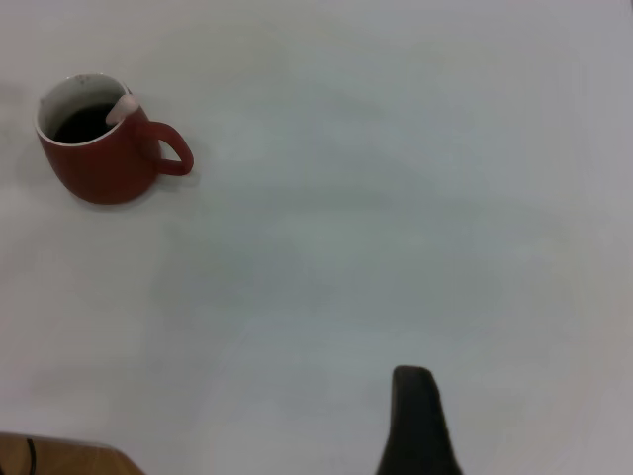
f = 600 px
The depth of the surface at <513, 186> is 573 millimeters.
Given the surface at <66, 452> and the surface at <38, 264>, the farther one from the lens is the surface at <38, 264>.
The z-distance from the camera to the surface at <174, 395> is 480 millimeters.
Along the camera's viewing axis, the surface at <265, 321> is 509 millimeters out.
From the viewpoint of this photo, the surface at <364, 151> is 594 millimeters away.
